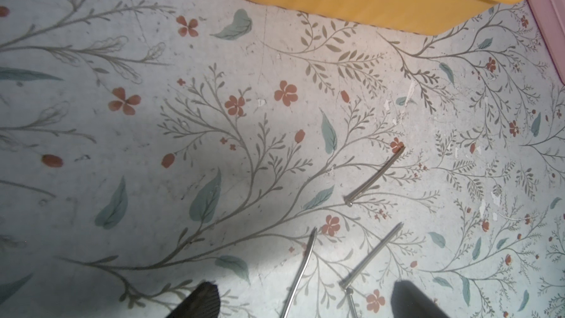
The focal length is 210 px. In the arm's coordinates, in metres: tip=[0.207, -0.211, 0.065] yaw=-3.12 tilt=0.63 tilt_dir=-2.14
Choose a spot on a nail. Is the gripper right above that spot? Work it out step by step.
Nail: at (312, 237)
Going straight down, the gripper lands at: (274, 255)
Offset right in the image ≈ 0.028 m
Offset up in the image ≈ 0.009 m
Image right, in the arm's axes = (cos(yaw), sin(yaw)) = (cos(-3.12), sin(-3.12)) = (-1.000, -0.022)
Image up, in the arm's axes = (-sin(yaw), cos(yaw)) = (0.022, -1.000)
Move = offset right × image right + offset up × image up = 0.028 × (-1.000, -0.022) + 0.009 × (0.022, -1.000) = (-0.028, -0.010) m
New position = tip + move = (0.207, -0.211) + (-0.028, -0.010) = (0.179, -0.221) m
Length of the move = √((-0.028)² + (-0.010)²) = 0.030 m
Lined up (within 0.02 m)? 0.030 ≥ 0.02, so no
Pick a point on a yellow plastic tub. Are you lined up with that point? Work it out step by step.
Yellow plastic tub: at (422, 8)
Going straight down, the gripper lands at: (274, 255)
Offset right in the image ≈ 0.096 m
Offset up in the image ≈ 0.159 m
Image right, in the arm's axes = (cos(yaw), sin(yaw)) = (cos(-3.12), sin(-3.12)) = (-1.000, -0.022)
Image up, in the arm's axes = (-sin(yaw), cos(yaw)) = (0.022, -1.000)
Move = offset right × image right + offset up × image up = 0.096 × (-1.000, -0.022) + 0.159 × (0.022, -1.000) = (-0.093, -0.161) m
New position = tip + move = (0.207, -0.211) + (-0.093, -0.161) = (0.114, -0.372) m
Length of the move = √((-0.093)² + (-0.161)²) = 0.186 m
Lined up (within 0.02 m)? 0.186 ≥ 0.02, so no
